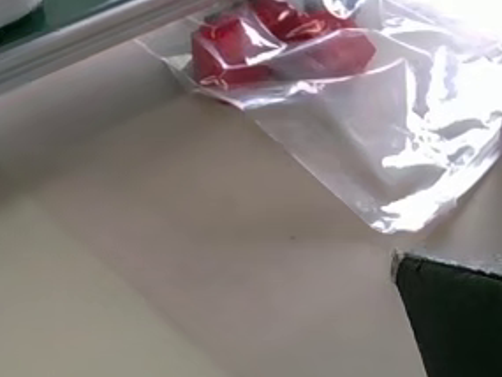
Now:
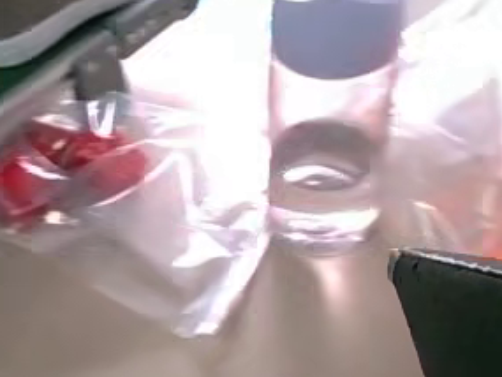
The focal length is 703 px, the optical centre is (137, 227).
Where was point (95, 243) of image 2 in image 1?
[305, 119]
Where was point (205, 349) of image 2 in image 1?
[405, 246]
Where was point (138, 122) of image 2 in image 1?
[374, 11]
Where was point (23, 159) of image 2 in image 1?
[243, 21]
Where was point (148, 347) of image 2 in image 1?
[340, 231]
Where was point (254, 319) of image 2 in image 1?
[468, 230]
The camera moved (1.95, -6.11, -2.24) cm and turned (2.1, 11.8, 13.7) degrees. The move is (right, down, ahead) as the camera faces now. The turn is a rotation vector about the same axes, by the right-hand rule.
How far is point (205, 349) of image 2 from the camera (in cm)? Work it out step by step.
Match in image 1: (405, 246)
Lens distortion: small
Corrected for the turn = (405, 246) rotated by (-2.1, -11.8, -13.7) degrees = (251, 226)
Parallax in y = 226 - 349 = -123 px
Pixels from centre = 226 - 227 = -1 px
Depth = (focal length × move down - pixels from centre × move ahead) / parallax = (703 × (-6.11) - (-1) × (-2.24)) / (-123) = (-4295.33 - 2.24) / (-123) = -4297.57 / (-123) = 34.9 cm
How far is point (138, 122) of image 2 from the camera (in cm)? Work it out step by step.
Match in image 1: (374, 11)
Lens distortion: small
Corrected for the turn = (374, 11) rotated by (-2.1, -11.8, -13.7) degrees = (170, 16)
Parallax in y = 16 - 122 = -106 px
Pixels from centre = 16 - 227 = -211 px
Depth = (focal length × move down - pixels from centre × move ahead) / parallax = (703 × (-6.11) - (-211) × (-2.24)) / (-106) = (-4295.33 - 472.64) / (-106) = -4767.97 / (-106) = 45.0 cm
